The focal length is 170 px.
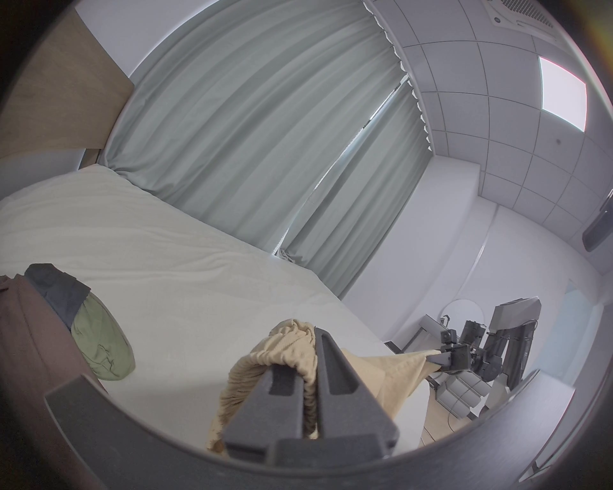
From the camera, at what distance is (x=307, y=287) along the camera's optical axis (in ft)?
3.877

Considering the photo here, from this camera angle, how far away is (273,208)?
1.244m

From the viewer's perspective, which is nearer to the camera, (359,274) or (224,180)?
(224,180)

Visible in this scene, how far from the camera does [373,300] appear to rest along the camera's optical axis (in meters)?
2.047

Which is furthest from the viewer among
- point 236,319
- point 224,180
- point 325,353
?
point 224,180

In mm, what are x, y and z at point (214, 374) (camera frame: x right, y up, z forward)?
(-187, -263, 255)

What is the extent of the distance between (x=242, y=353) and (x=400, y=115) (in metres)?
2.351

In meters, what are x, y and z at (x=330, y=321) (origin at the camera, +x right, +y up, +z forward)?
(0.137, -0.425, 0.868)

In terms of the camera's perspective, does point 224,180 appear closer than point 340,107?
Yes

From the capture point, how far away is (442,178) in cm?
193.0

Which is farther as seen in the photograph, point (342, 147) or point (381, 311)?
point (381, 311)

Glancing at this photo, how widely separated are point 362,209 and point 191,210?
1575 millimetres

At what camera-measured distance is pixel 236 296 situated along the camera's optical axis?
0.556 m

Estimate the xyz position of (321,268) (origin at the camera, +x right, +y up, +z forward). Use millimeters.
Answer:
(178, -258, 1880)

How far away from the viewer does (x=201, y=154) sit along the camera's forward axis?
813 mm

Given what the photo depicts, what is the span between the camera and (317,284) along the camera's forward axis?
1420mm

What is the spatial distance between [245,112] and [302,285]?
1214 millimetres

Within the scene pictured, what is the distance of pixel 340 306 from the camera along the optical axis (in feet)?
4.094

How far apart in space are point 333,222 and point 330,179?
1.368ft

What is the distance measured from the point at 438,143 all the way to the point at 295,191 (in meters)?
2.457

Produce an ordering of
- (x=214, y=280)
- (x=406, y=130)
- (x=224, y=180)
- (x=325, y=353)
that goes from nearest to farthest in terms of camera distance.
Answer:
(x=325, y=353) → (x=214, y=280) → (x=224, y=180) → (x=406, y=130)

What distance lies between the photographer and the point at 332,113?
110.5 centimetres

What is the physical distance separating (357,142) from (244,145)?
98.9 cm
